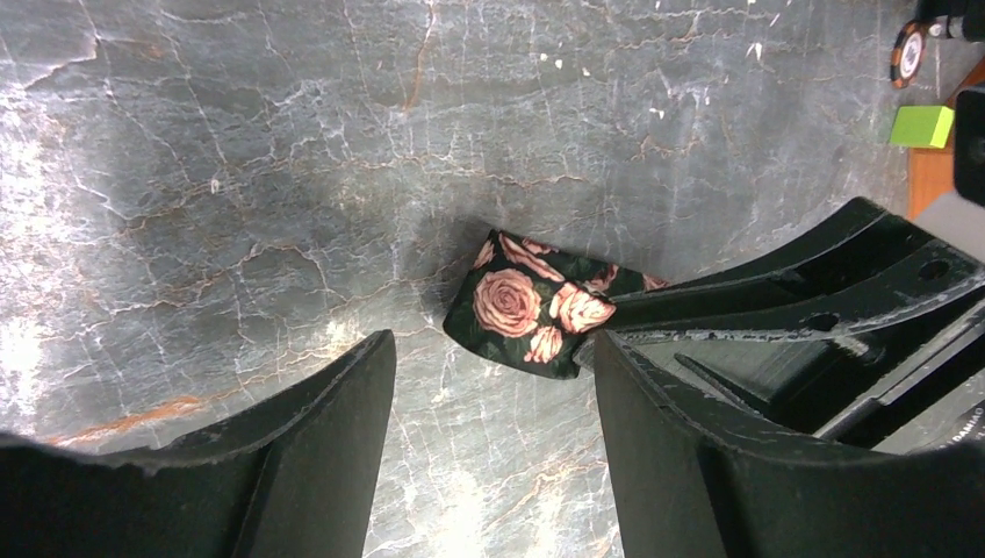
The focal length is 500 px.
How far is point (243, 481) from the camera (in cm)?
6.1
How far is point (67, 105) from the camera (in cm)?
11.4
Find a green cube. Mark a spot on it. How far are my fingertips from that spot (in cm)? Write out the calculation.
Where the fingertips would meet: at (493, 343), depth ≈ 14.9 cm
Green cube: at (921, 128), depth ≈ 33.2 cm
Ahead = object depth − fingertip depth = 33.2 − 14.9 = 18.3 cm
Right of the fingertips ≈ 28.4 cm
Down from the fingertips ≈ -12.0 cm
Total distance = √(ahead² + right² + down²) = √(18.3² + 28.4² + (-12.0)²) = 35.9 cm
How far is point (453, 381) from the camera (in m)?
0.196
